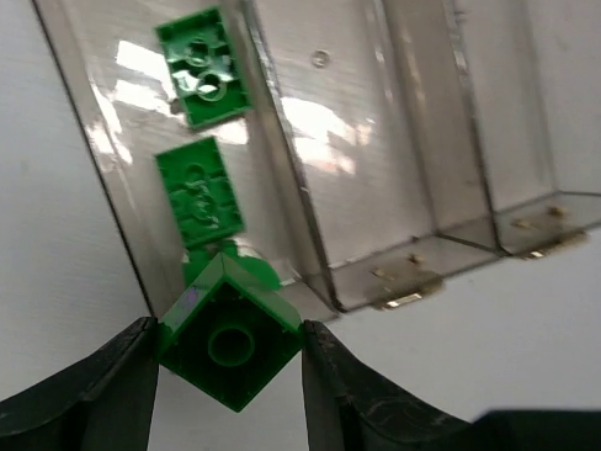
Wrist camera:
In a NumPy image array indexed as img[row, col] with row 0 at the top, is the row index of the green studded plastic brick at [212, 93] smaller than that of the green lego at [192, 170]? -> yes
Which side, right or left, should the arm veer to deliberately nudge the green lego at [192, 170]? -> left
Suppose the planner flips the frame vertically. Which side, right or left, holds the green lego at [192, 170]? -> left
